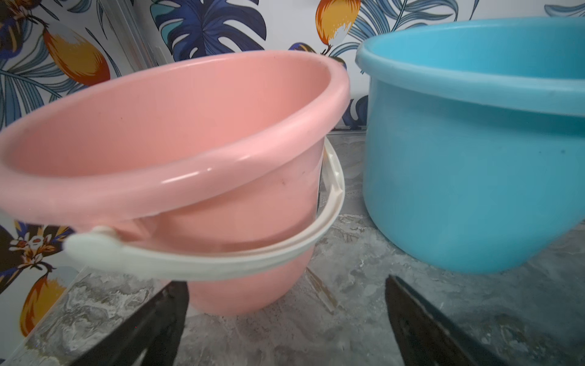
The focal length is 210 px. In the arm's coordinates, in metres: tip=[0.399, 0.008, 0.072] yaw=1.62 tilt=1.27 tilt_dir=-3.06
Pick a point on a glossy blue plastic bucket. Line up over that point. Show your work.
Glossy blue plastic bucket: pixel (474, 174)
Going straight down, the gripper lands at: (302, 333)
Gap right in the image ~ 0.118 m
Gap up in the image ~ 0.059 m
Image right, in the arm's axes = (cos(yaw), sin(yaw)) = (cos(1.62), sin(1.62)) = (-0.049, 0.999)
Image up, in the arm's axes = (-sin(yaw), cos(yaw)) = (-0.999, -0.049)
Move = gap right * image right + gap up * image up = 0.118 * (-0.049, 0.999) + 0.059 * (-0.999, -0.049) = (-0.065, 0.115) m
Target = tip + move = (0.399, 0.008) + (-0.065, 0.115) = (0.334, 0.123) m
Length of the move = sqrt((-0.065)**2 + 0.115**2) = 0.132 m
Already lined up (within 0.02 m)? 0.132 >= 0.02, so no
